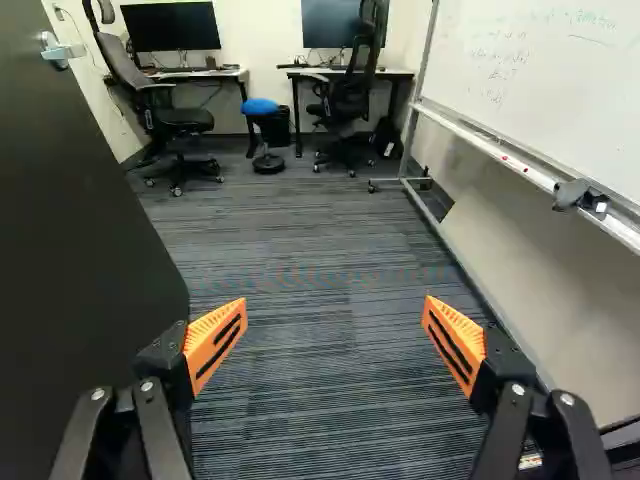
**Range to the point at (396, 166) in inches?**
98

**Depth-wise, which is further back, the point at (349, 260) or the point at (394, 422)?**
point at (349, 260)

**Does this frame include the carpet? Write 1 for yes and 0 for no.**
1

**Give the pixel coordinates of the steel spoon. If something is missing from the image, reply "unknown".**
unknown

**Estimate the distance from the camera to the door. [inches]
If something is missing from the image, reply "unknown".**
21

